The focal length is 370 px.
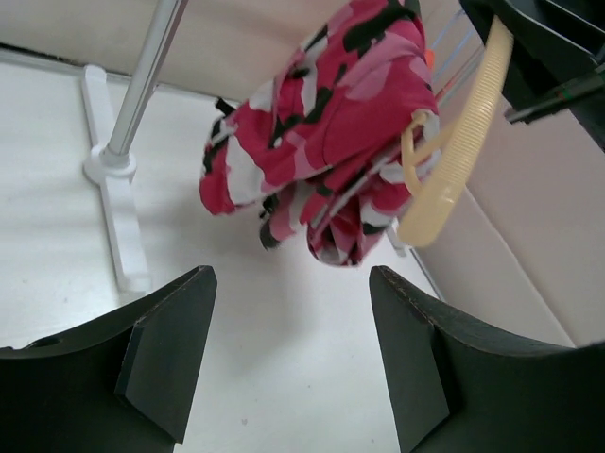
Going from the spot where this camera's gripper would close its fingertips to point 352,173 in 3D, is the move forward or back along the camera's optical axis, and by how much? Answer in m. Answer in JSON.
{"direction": "forward", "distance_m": 0.143}

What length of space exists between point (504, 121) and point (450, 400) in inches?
29.30

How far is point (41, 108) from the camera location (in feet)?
1.593

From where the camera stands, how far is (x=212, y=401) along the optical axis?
39.3cm

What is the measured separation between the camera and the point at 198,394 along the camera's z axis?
389mm

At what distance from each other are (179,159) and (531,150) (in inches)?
23.78

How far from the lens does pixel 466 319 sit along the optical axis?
89 millimetres

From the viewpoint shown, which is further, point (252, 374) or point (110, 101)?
point (110, 101)

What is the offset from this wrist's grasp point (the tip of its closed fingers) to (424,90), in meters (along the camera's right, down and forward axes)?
(0.089, -0.115, 0.106)

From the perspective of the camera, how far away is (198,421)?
37.5 centimetres

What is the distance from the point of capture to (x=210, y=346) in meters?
0.427

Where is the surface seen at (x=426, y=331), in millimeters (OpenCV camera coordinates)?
(27, 22, 81)

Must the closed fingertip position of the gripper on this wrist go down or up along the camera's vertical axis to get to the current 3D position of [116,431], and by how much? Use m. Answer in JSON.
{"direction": "down", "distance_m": 0.024}

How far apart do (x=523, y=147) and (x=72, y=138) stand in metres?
0.725

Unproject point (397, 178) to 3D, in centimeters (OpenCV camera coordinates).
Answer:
(7.1, -4.1, 28.5)

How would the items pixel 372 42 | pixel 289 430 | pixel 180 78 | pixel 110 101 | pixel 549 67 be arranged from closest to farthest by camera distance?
pixel 549 67, pixel 372 42, pixel 289 430, pixel 110 101, pixel 180 78

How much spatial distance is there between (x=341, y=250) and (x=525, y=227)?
1.581 feet

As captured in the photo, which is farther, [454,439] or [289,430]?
[289,430]

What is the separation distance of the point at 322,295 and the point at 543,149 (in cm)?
46.3

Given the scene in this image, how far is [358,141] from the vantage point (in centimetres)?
27.3

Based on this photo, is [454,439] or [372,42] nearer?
[454,439]

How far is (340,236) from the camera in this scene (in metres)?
0.345

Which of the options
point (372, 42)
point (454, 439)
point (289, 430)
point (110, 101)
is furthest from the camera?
point (110, 101)

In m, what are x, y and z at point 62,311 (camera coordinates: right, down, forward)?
(-0.242, 0.080, 0.366)

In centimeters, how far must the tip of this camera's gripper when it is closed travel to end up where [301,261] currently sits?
43.4

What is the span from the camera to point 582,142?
1.952ft

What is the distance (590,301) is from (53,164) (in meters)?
0.813
